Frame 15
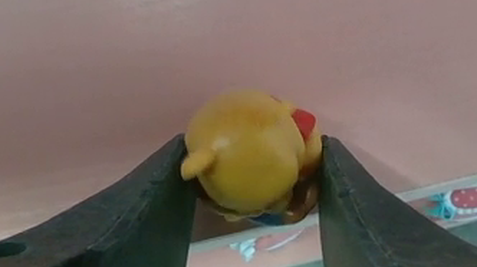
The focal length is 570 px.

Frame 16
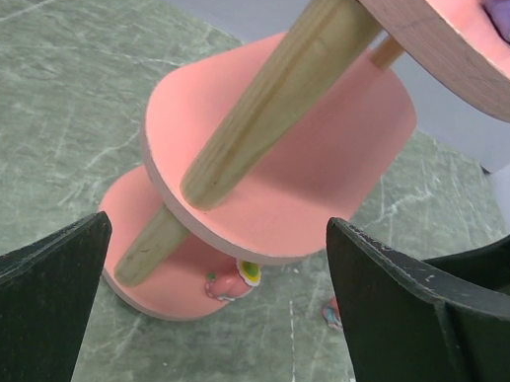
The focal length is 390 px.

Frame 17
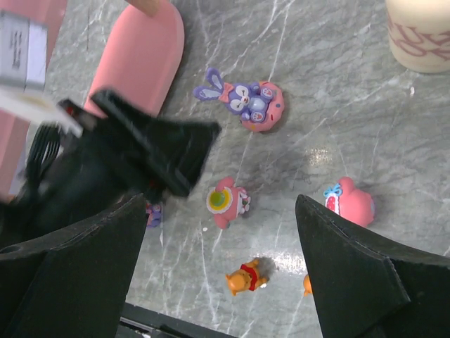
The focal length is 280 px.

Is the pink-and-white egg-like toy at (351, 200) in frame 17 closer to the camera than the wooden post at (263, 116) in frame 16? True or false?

False.

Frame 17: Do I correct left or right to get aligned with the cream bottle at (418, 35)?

right

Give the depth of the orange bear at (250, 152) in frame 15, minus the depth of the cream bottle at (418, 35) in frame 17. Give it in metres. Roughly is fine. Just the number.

-0.08

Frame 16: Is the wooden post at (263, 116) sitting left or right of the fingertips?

right

